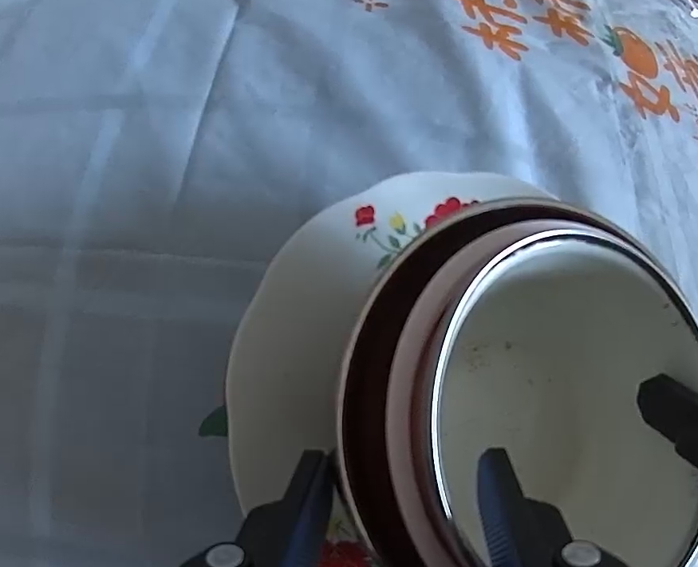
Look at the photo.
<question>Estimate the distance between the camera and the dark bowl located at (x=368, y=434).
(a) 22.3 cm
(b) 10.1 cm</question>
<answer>(b)</answer>
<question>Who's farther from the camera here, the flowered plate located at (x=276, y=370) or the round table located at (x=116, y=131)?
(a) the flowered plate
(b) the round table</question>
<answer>(b)</answer>
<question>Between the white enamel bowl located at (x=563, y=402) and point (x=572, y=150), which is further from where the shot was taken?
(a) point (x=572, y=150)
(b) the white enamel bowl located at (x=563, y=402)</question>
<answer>(a)</answer>
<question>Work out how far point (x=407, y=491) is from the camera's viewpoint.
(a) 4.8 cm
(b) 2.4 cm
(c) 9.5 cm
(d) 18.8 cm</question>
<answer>(c)</answer>
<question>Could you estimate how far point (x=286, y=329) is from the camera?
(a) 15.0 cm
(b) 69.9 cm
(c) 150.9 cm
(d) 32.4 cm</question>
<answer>(a)</answer>
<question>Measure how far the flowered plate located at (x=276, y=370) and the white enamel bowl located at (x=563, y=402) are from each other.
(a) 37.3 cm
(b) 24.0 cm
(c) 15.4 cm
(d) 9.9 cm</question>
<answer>(d)</answer>
